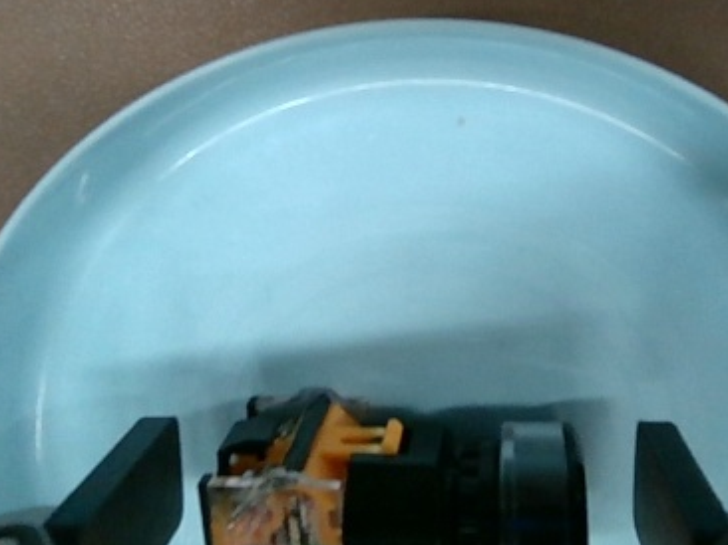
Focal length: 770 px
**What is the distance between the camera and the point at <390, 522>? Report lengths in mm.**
About 130 mm

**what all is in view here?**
gripper fingers, light blue plate, black and orange part, brown surface

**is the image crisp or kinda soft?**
a bit soft and grainy

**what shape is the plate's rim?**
curved, looks round

